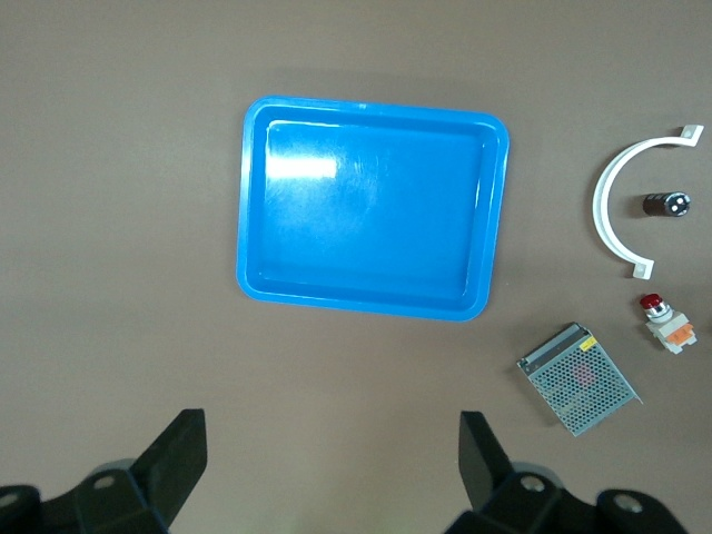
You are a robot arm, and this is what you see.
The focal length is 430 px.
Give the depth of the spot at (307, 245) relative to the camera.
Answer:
That's 0.592 m.
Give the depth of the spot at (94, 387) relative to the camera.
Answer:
That's 0.643 m.
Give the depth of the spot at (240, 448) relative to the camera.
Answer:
That's 0.646 m.
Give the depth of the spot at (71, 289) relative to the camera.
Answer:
That's 0.620 m.
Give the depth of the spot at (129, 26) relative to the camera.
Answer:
That's 0.560 m.
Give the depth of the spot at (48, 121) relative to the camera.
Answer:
That's 0.584 m.
